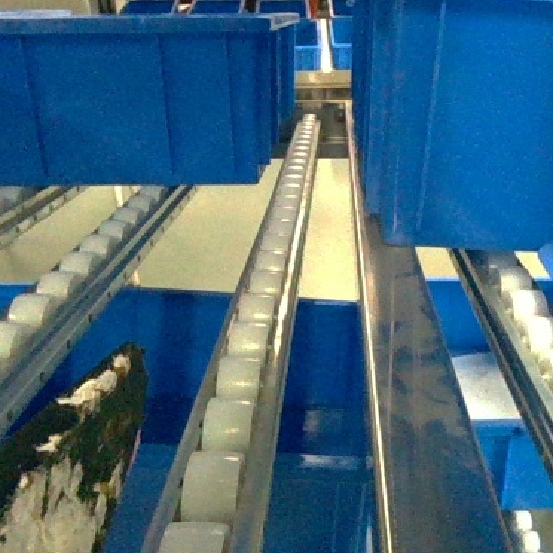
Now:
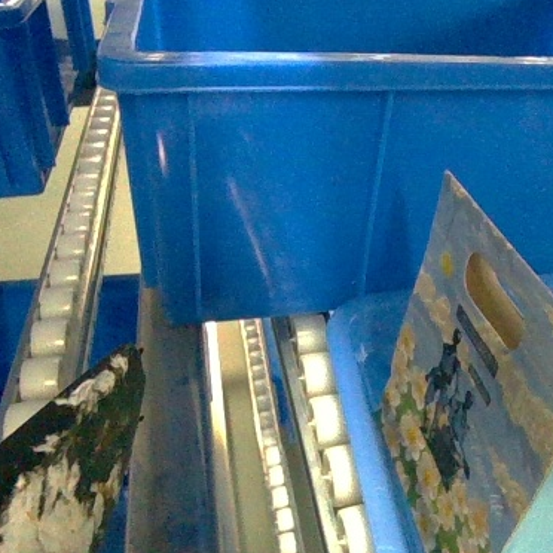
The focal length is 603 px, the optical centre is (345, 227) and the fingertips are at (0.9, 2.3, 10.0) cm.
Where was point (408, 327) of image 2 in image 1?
out of view
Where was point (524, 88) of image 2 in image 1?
out of view
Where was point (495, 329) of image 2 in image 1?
out of view
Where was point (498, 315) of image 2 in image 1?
out of view
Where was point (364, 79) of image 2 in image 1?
out of view
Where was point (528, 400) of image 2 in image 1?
out of view
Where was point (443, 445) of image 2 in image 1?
out of view
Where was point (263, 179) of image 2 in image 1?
[491, 104]
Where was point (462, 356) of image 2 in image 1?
out of view
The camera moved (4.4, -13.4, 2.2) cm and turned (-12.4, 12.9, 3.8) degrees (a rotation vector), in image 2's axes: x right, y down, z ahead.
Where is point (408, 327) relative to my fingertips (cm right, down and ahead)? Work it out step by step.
Same point in image 1: out of view, so can't triangulate
Depth by eye ≈ 30.6 cm
Right of the camera = (x - centre x) · depth / focal length = (408 - 345) · 30.6 / 603 = 3.2 cm
Down from the camera = (y - centre y) · depth / focal length = (327 - 227) · 30.6 / 603 = 5.1 cm
From the fingertips = (right, down, depth) - fingertips = (3.2, 5.1, 30.6) - (0.9, 2.3, 10.0) = (2.3, 2.8, 20.6) cm
If I closed now, would that point be between the fingertips? no
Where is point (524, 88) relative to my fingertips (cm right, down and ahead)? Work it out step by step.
Same point in image 1: out of view, so can't triangulate
Depth by eye ≈ 32.7 cm
Right of the camera = (x - centre x) · depth / focal length = (524 - 345) · 32.7 / 603 = 9.7 cm
Down from the camera = (y - centre y) · depth / focal length = (88 - 227) · 32.7 / 603 = -7.5 cm
From the fingertips = (right, down, depth) - fingertips = (9.7, -7.5, 32.7) - (0.9, 2.3, 10.0) = (8.8, -9.8, 22.7) cm
If I closed now, would that point be between the fingertips? no
